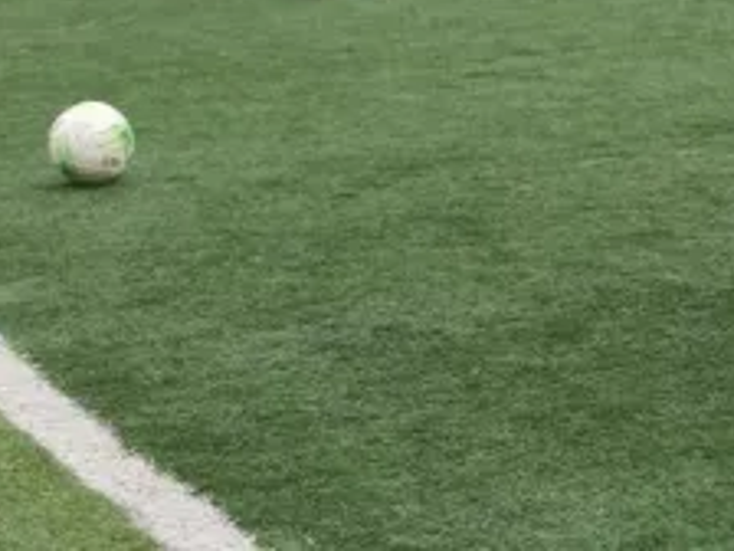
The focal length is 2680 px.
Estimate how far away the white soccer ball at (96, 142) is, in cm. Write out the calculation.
Edges: (46, 142), (135, 142)
Real span ≈ 23.5 cm
Span in pixels = 135 - 46 = 89 px
Depth = focal length × real span / span in pixels = 2680 × 23.5 / 89 = 707.6 cm
